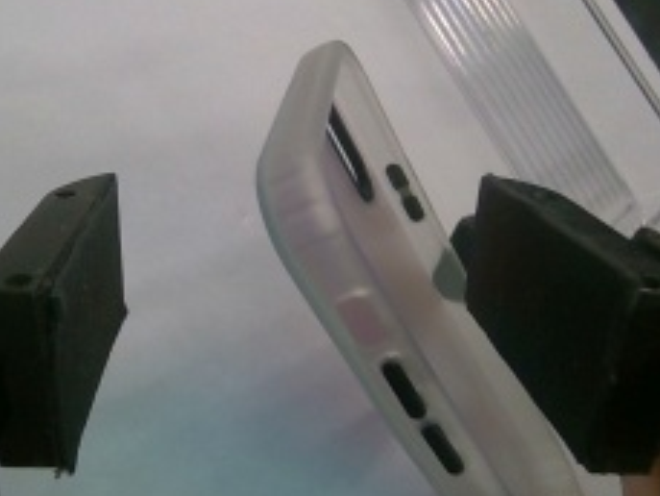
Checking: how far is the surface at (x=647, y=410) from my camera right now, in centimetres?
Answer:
Roughly 8.4 cm.
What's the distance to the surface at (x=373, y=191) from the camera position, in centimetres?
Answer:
Roughly 14.1 cm.
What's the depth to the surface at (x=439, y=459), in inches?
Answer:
Roughly 4.0 in.
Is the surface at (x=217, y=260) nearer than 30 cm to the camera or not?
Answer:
Yep.
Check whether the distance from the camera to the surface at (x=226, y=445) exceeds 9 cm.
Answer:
Yep.
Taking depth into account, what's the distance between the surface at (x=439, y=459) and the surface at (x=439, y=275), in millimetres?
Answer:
Roughly 70 mm.
